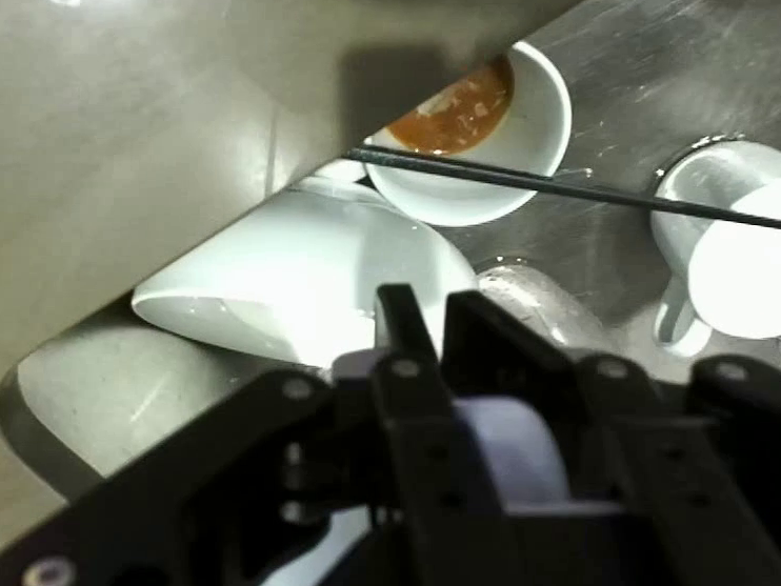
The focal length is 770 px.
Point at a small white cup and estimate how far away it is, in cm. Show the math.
Location: (764, 281)
Opposite edges: (763, 145), (769, 337)
Span in the image = sqrt((769 - 763)**2 + (337 - 145)**2) = 192 px
Physical span ~ 9.6 cm
Distance from the camera = focal length * physical span / span in the image = 770 * 9.6 / 192 = 38.5 cm
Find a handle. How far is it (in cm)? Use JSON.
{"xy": [680, 328], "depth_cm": 39.7}
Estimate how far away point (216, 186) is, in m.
0.211
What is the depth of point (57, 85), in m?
0.198
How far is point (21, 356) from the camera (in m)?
0.243
